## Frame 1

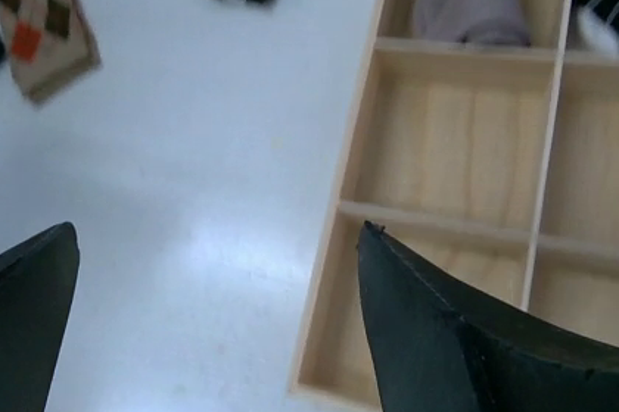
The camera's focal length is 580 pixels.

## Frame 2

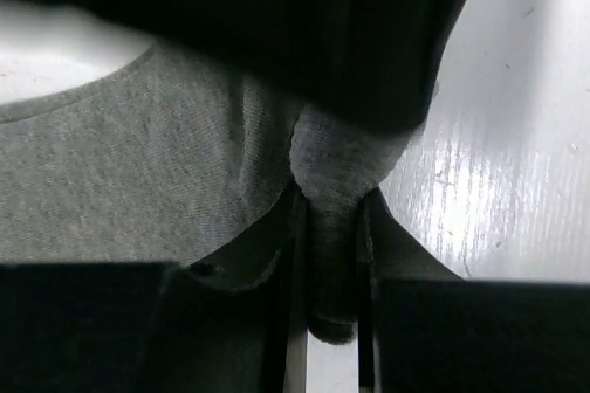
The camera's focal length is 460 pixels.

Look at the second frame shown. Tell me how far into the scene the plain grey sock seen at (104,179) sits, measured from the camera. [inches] Around 6.0 in.
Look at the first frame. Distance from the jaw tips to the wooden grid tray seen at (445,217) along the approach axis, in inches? It's 5.2 in.
